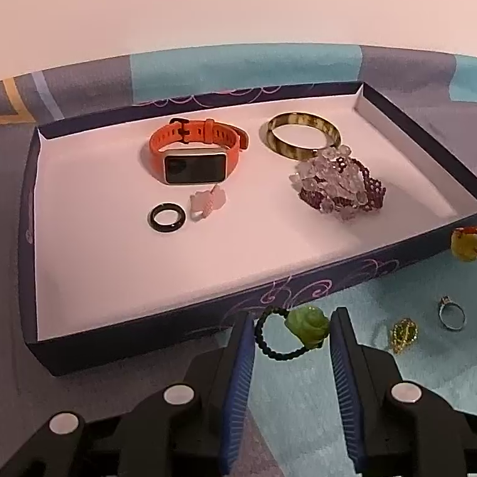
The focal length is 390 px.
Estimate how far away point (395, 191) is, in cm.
28.4
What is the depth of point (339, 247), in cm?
23.4
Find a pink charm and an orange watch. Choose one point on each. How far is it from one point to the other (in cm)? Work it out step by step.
Pink charm: at (205, 200), depth ~ 23.6 cm
Orange watch: at (181, 167), depth ~ 24.2 cm
Gap across the image ~ 2.9 cm
Depth gap = 24.2 - 23.6 = 0.6 cm
Distance = sqrt(gap across the image**2 + depth gap**2) = sqrt(2.9**2 + 0.6**2) = 3.0 cm
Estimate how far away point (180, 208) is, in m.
0.232
